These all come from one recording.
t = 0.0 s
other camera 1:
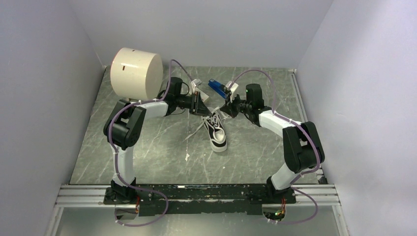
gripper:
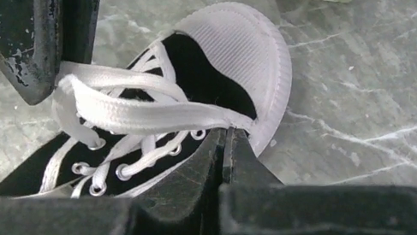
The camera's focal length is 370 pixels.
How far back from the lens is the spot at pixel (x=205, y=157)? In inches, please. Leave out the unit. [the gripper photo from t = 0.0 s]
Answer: 4.4
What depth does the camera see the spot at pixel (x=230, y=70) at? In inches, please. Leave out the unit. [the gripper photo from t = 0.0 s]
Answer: 8.6
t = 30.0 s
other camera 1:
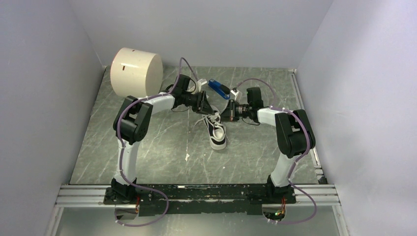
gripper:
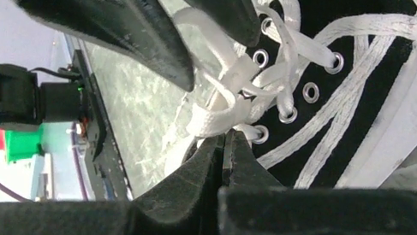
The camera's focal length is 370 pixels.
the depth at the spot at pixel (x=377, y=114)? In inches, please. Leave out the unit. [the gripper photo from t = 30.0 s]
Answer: 5.2
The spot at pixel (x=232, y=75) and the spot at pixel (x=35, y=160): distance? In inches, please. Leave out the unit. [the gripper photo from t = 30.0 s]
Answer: 34.0
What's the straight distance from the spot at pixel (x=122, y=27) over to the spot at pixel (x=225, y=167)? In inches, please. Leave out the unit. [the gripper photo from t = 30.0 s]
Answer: 2.5
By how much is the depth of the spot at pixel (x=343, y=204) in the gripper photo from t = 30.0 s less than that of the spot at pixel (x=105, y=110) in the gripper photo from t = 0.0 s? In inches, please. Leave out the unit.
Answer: 4.0
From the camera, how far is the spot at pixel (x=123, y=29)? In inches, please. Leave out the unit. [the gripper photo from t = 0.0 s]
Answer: 11.0
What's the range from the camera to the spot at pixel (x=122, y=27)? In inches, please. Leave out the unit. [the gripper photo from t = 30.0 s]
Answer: 5.2
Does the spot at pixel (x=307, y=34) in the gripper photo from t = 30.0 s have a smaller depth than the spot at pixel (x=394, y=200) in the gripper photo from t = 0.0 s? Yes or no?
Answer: No.
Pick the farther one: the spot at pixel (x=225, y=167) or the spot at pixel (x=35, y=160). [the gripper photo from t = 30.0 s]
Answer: spot at pixel (x=35, y=160)
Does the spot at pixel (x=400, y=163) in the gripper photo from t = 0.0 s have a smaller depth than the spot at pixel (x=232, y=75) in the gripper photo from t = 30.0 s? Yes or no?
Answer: No.
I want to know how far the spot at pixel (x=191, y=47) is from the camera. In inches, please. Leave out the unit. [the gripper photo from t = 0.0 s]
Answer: 8.8
